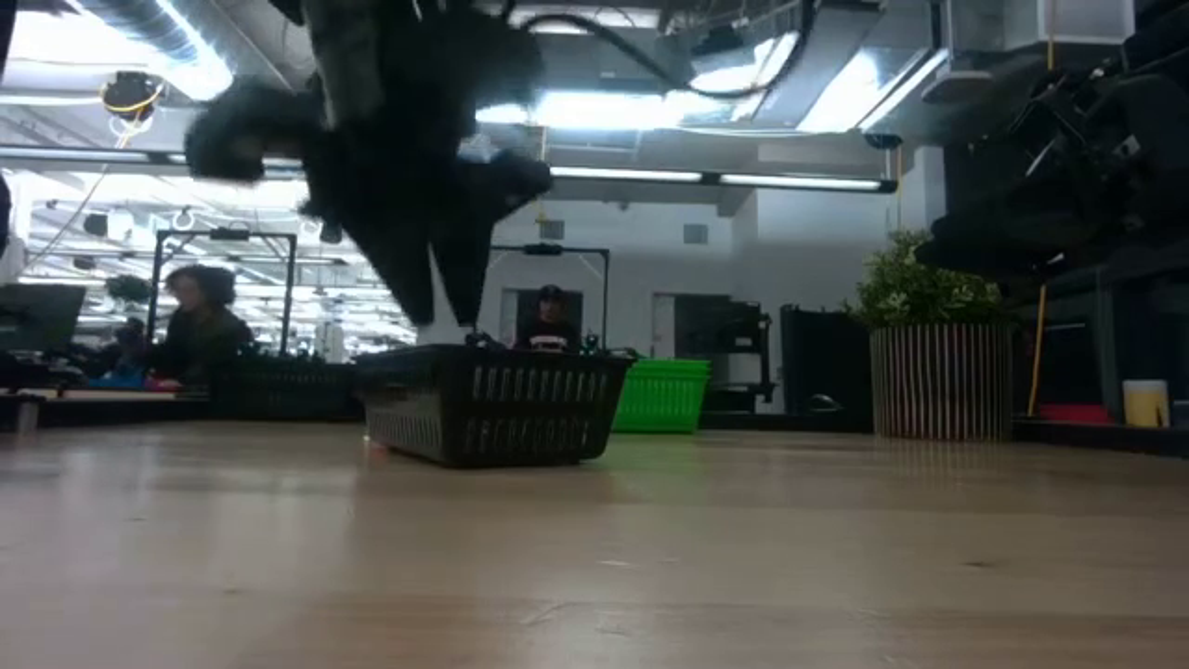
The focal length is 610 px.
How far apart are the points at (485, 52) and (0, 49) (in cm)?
36.9
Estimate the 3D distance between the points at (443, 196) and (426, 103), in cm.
5.2
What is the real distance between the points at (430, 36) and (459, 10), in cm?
1.8
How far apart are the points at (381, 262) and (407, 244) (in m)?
0.019
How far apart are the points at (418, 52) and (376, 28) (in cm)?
3.4
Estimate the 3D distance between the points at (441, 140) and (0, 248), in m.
0.320
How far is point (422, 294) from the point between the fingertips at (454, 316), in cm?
2.2
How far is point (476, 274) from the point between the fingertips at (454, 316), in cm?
2.6
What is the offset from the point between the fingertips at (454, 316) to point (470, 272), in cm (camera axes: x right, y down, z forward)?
0.6, -2.3, 1.2
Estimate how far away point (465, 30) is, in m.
0.251
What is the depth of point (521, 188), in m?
0.373
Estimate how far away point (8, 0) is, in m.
0.391
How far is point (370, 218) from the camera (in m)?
0.284
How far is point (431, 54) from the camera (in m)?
0.259
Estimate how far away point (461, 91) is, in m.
0.283
